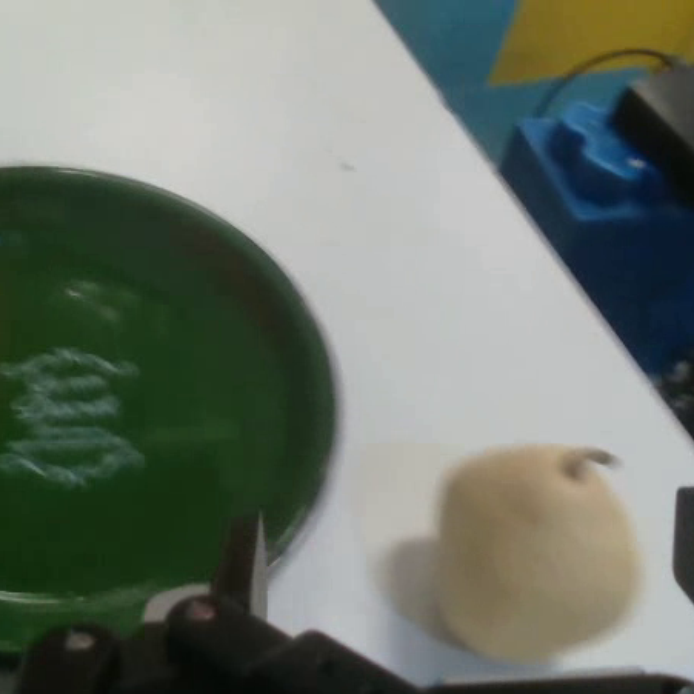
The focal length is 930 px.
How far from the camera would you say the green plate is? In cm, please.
36.1 cm
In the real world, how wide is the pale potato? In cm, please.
7.0 cm
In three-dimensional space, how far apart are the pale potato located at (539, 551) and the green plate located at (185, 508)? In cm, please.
13.5 cm
